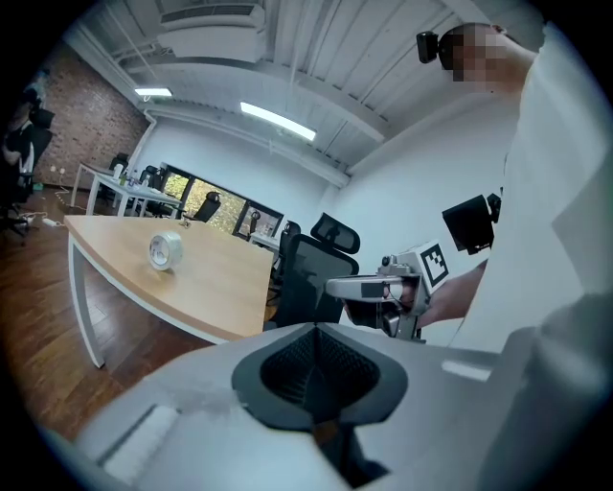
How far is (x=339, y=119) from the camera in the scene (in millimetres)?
1816

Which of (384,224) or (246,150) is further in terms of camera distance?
(246,150)

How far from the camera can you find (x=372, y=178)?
179.2 centimetres

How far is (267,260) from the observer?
1006 millimetres

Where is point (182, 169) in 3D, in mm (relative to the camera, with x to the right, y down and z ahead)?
(-2977, -1838, 2506)

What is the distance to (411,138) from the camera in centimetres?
119.3

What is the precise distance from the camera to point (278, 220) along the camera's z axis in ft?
10.38

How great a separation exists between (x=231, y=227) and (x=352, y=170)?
2871mm

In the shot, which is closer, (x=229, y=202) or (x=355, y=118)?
(x=355, y=118)

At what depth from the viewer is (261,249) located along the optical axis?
1261mm

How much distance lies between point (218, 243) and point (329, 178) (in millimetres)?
2546

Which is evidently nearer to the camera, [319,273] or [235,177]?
[319,273]

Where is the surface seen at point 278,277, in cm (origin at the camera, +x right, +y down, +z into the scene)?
(-41.1, 41.0, 188.9)

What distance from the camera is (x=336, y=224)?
33.33 inches

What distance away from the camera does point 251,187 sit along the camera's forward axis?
2895mm

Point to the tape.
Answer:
(166, 250)

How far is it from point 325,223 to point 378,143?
2.00 meters

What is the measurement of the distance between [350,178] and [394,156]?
3.927 ft
